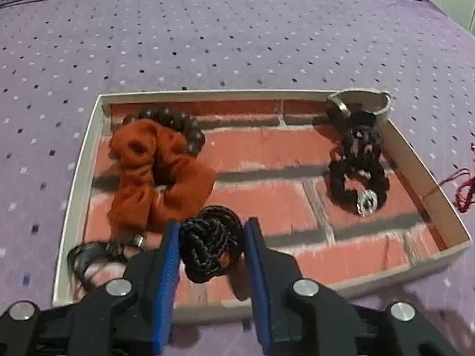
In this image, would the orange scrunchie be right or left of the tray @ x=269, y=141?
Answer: left
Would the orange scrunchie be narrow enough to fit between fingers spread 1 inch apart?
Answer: No
